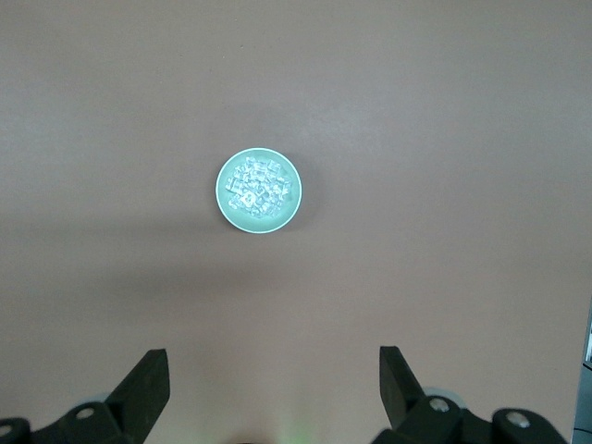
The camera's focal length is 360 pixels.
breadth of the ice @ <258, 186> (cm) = 9.6
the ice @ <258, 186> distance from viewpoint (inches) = 23.1
